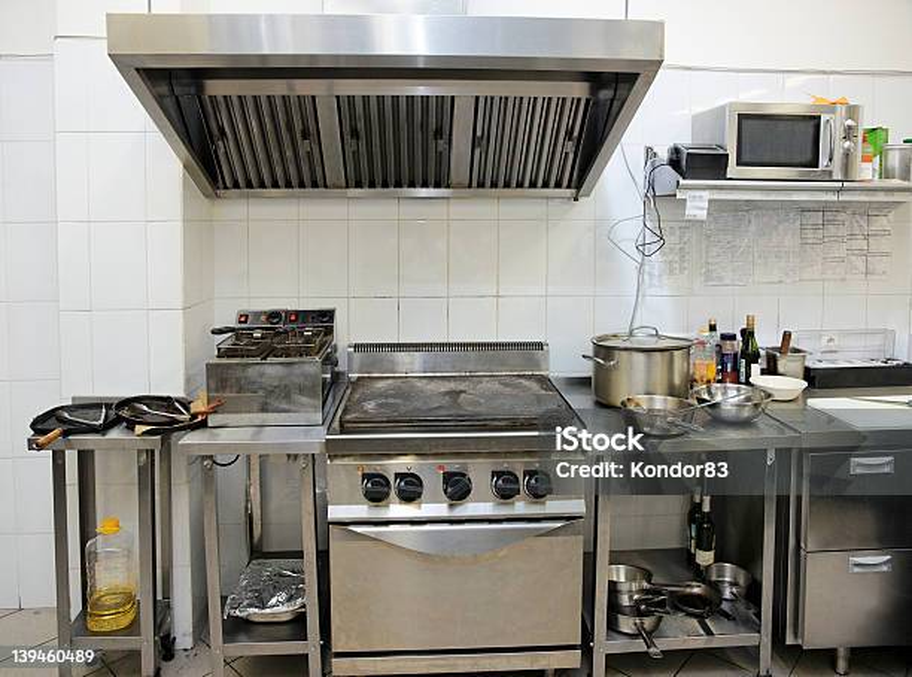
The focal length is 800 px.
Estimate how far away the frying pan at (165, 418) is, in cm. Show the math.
Endpoints: (116, 416), (206, 413)
Actual size ≈ 27.8 cm
Size in the image = √((206 - 116)² + (416 - 413)²) = 90 px
Distance from the camera = focal length · actual size / size in the image = 800 · 27.8 / 90 = 247.1 cm
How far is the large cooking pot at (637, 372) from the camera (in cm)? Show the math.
Endpoints: (582, 357), (691, 357)
Actual size ≈ 36.2 cm
Size in the image = 691 - 582 = 109 px
Distance from the camera = focal length · actual size / size in the image = 800 · 36.2 / 109 = 265.7 cm
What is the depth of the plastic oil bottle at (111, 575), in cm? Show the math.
Endpoints: (111, 517), (111, 632)
Actual size ≈ 39.1 cm
Size in the image = 632 - 517 = 115 px
Distance from the camera = focal length · actual size / size in the image = 800 · 39.1 / 115 = 272.0 cm
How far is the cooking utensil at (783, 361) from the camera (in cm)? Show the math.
Endpoints: (765, 362), (806, 362)
Actual size ≈ 15.2 cm
Size in the image = 806 - 765 = 41 px
Distance from the camera = focal length · actual size / size in the image = 800 · 15.2 / 41 = 296.6 cm
